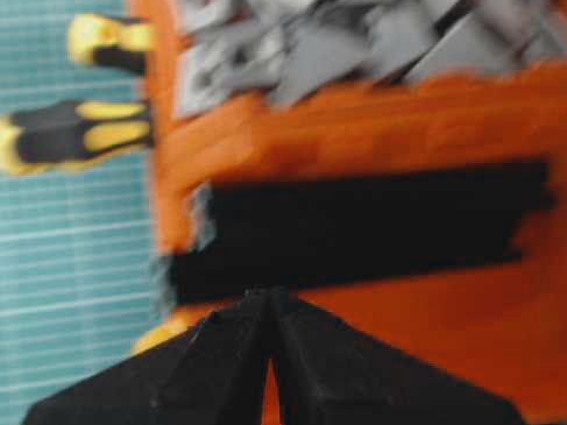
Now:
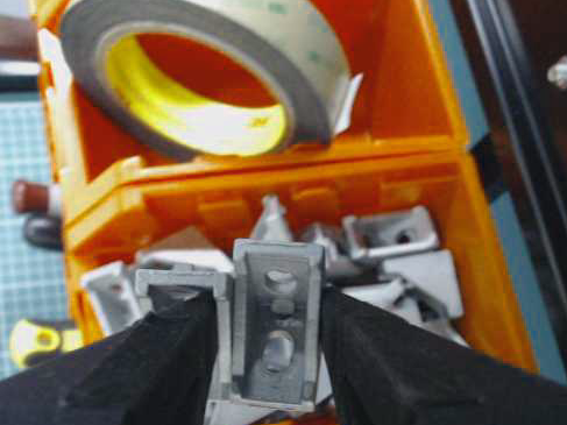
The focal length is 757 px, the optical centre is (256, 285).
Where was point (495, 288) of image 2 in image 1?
out of view
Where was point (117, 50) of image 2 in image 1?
out of view
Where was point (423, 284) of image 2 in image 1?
out of view
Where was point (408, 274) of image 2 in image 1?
out of view
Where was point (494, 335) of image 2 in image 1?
out of view
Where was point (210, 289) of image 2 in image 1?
moved
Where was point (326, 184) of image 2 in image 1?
out of view
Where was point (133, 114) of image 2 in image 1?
out of view
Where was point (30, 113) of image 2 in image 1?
out of view
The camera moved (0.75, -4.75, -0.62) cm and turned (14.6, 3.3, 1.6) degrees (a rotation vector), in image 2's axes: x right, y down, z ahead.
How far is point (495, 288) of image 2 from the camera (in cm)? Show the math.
In image 1: out of view, so can't triangulate
Estimated depth ≈ 28.8 cm
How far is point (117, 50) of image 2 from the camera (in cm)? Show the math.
In image 1: out of view, so can't triangulate
Estimated depth ≈ 31.0 cm
